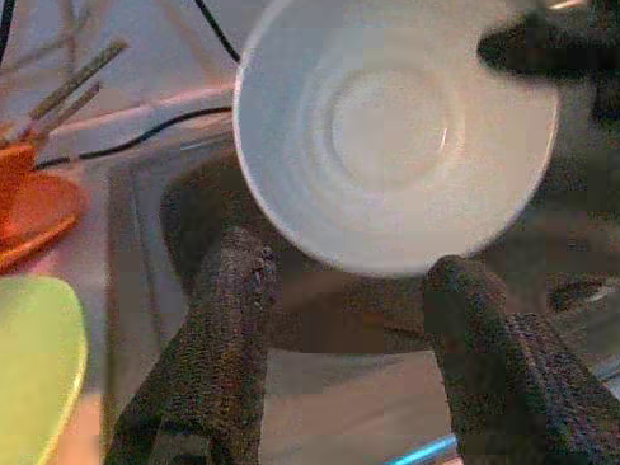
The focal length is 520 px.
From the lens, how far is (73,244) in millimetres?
321

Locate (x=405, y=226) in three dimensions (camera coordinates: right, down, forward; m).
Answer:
(0.055, -0.002, 0.293)

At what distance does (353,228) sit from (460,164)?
0.237 ft

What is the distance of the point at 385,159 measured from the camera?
310mm

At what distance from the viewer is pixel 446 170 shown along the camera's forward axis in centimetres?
30.1

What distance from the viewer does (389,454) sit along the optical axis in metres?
0.145

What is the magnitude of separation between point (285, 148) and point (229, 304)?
22.9 cm

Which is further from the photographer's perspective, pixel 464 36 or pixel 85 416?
pixel 464 36

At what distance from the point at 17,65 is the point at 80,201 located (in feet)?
0.570

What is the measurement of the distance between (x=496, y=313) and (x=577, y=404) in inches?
0.70

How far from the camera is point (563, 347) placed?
68 millimetres

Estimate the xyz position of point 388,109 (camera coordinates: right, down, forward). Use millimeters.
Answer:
(46, -72, 309)

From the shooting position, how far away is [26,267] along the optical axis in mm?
301

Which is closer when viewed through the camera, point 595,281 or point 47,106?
point 47,106

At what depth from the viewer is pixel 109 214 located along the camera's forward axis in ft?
1.181

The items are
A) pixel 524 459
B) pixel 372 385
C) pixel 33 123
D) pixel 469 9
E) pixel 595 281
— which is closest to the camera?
pixel 524 459

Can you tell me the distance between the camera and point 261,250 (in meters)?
0.098

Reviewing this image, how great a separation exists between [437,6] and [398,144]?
77mm

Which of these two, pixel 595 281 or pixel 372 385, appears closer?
pixel 372 385

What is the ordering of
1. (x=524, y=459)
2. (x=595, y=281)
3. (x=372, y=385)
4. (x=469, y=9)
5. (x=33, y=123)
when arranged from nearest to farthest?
(x=524, y=459)
(x=372, y=385)
(x=469, y=9)
(x=33, y=123)
(x=595, y=281)

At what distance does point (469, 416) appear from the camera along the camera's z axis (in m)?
0.078

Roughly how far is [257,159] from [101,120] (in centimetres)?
28.6

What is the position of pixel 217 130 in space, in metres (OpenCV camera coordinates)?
(-0.088, -0.096, 0.490)
